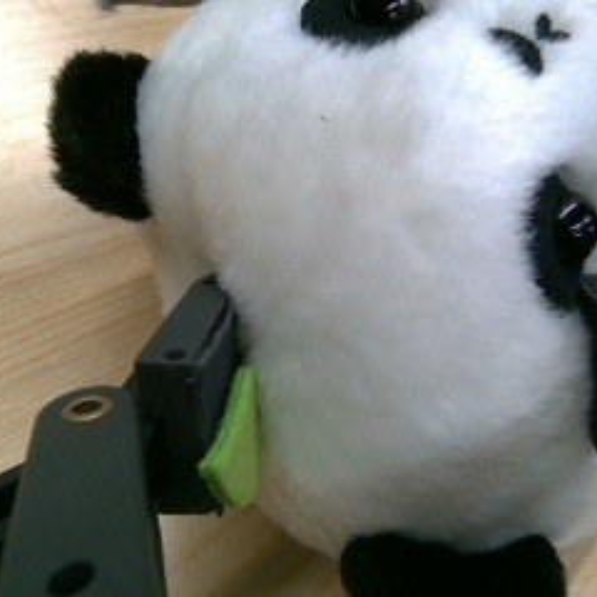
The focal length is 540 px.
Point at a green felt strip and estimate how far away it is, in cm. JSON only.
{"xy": [227, 468], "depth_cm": 7.5}
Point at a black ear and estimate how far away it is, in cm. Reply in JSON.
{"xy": [95, 83], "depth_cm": 10.7}
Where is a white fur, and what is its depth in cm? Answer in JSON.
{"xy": [349, 162], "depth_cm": 8.6}
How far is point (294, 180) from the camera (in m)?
0.09
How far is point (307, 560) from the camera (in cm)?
12.4
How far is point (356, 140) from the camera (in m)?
0.09
